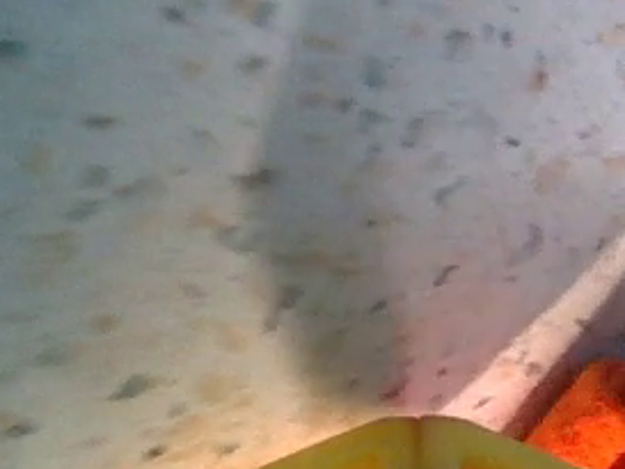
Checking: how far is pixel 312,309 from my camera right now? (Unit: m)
about 0.081 m
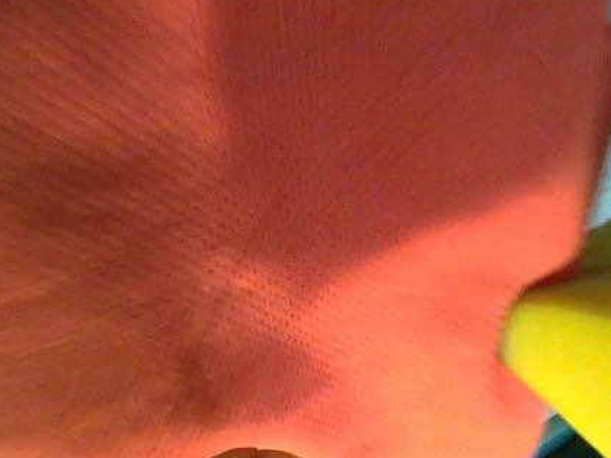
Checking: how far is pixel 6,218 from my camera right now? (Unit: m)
about 0.077 m
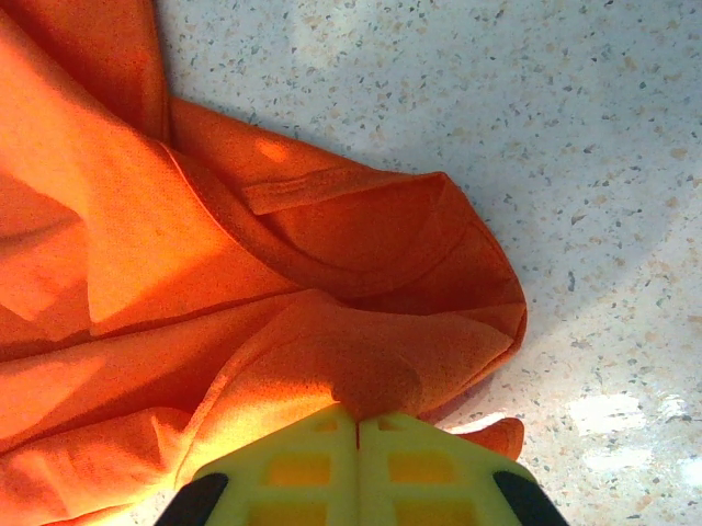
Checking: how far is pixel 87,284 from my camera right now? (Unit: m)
about 0.231 m
